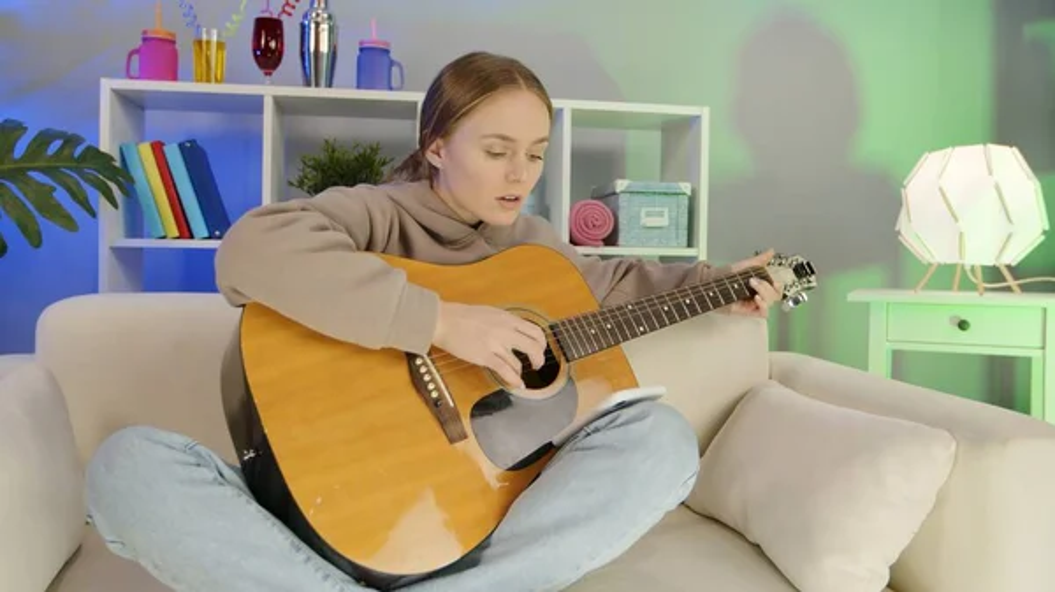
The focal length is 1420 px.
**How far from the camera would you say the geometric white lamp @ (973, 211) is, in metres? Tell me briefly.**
Roughly 3.45 m from the viewpoint.

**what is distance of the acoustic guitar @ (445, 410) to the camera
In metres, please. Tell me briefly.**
The depth is 2.34 m.

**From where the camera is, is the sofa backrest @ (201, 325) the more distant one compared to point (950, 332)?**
No.

